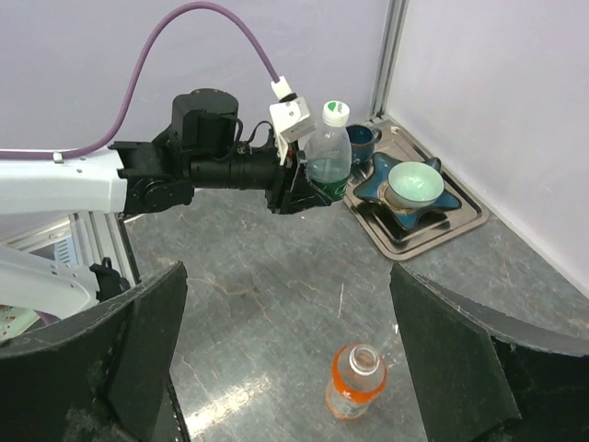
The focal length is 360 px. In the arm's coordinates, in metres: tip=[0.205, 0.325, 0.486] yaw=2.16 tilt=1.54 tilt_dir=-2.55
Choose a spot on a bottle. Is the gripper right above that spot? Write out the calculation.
Bottle: at (359, 368)
Where the gripper would land: (296, 439)
Offset right in the image ≈ 0.068 m
Offset up in the image ≈ 0.037 m
Image right, in the arm's axes = (cos(yaw), sin(yaw)) = (cos(2.16), sin(2.16)) = (-0.556, 0.831)
Image up, in the arm's axes = (-sin(yaw), cos(yaw)) = (-0.831, -0.556)
Move = offset right × image right + offset up × image up = 0.068 × (-0.556, 0.831) + 0.037 × (-0.831, -0.556) = (-0.069, 0.036) m
Target = tip + move = (0.205, 0.325) + (-0.069, 0.036) = (0.136, 0.361) m
Distance to move = √((-0.069)² + 0.036²) = 0.078 m
Lined up (within 0.02 m)? 0.078 ≥ 0.02, so no
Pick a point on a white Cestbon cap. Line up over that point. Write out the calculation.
White Cestbon cap: at (336, 110)
Where the gripper would land: (296, 439)
Offset right in the image ≈ 0.054 m
Offset up in the image ≈ 0.293 m
Image right, in the arm's axes = (cos(yaw), sin(yaw)) = (cos(2.16), sin(2.16)) = (-0.556, 0.831)
Image up, in the arm's axes = (-sin(yaw), cos(yaw)) = (-0.831, -0.556)
Move = offset right × image right + offset up × image up = 0.054 × (-0.556, 0.831) + 0.293 × (-0.831, -0.556) = (-0.274, -0.118) m
Target = tip + move = (0.205, 0.325) + (-0.274, -0.118) = (-0.069, 0.207) m
Distance to move = √((-0.274)² + (-0.118)²) = 0.298 m
Already lined up (within 0.02 m)? 0.298 ≥ 0.02, so no
